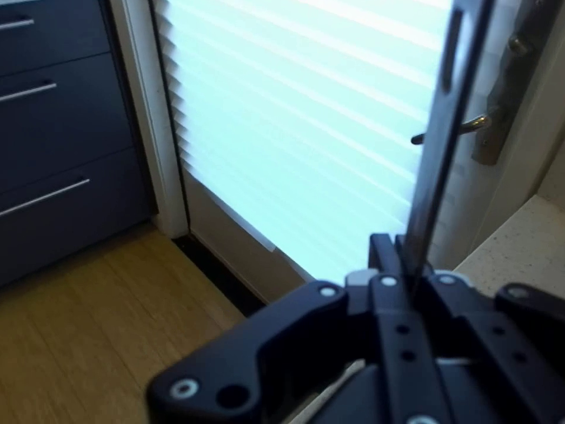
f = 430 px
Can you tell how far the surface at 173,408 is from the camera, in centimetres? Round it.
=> 8 centimetres.
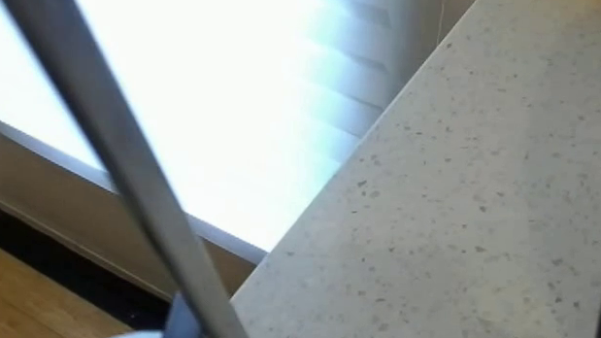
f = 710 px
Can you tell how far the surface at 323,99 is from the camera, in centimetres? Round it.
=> 73 centimetres.
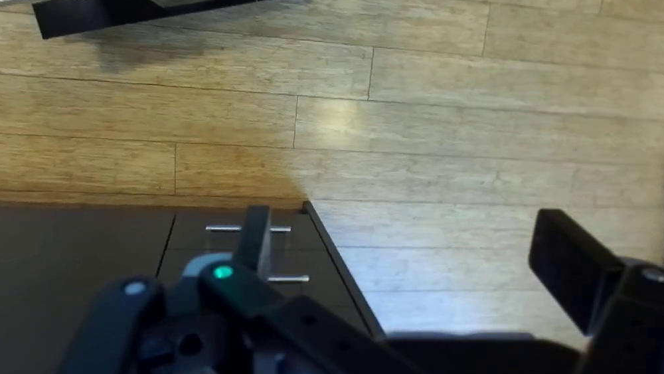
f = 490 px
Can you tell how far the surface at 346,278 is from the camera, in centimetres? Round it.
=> 86 centimetres.
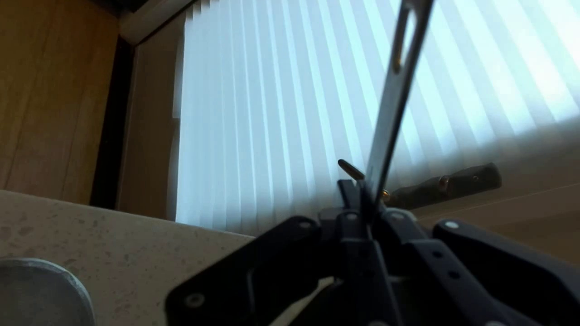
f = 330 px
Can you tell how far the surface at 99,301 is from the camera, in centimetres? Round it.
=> 17 centimetres.
